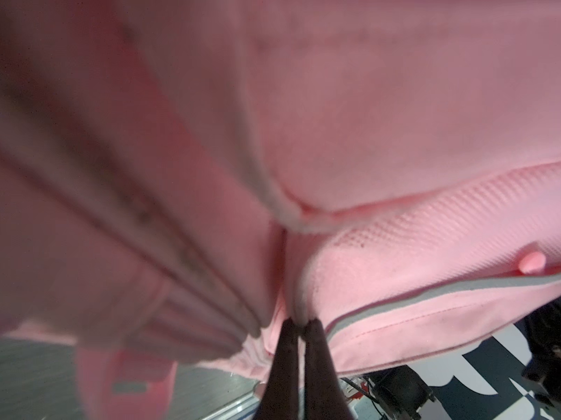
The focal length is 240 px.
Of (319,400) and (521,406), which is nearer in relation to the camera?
(319,400)

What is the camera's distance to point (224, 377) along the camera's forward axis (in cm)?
22.4

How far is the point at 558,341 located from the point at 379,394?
0.407 m

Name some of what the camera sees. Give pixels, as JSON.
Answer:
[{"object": "bag", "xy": [409, 127]}]

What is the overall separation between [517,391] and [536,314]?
0.643 m

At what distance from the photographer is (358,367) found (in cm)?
17.8

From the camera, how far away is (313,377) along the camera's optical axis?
0.065m

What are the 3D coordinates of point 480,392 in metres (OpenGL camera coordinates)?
(0.535, -0.455, -0.602)

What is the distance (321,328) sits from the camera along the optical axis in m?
0.084

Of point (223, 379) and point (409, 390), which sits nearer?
point (223, 379)

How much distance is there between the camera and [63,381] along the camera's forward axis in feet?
0.402

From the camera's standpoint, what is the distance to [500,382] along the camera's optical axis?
57.6 cm

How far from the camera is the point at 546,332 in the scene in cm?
16.9

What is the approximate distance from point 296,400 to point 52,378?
0.407ft

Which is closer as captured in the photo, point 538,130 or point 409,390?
point 538,130

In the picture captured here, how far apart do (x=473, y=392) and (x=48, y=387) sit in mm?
889

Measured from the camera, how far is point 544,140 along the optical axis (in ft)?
0.148

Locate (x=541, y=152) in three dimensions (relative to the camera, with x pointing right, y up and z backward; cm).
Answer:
(5.7, 1.2, -4.7)
